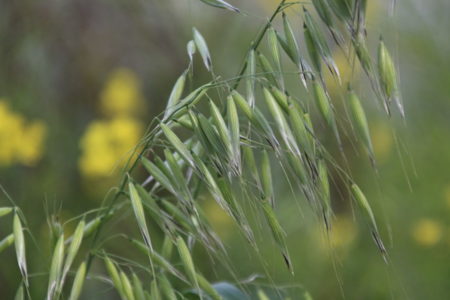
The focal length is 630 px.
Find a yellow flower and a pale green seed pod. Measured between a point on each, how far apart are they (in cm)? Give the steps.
Yellow flower: pixel (108, 145), depth ≈ 30.6 cm
Pale green seed pod: pixel (360, 122), depth ≈ 17.3 cm
Offset across the image ≈ 9.4 cm
Depth offset = 30.6 - 17.3 = 13.3 cm
Distance = √(offset across the image² + depth offset²) = √(9.4² + 13.3²) = 16.3 cm
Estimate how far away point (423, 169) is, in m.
0.330
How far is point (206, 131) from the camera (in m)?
0.165
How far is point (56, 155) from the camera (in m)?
0.323
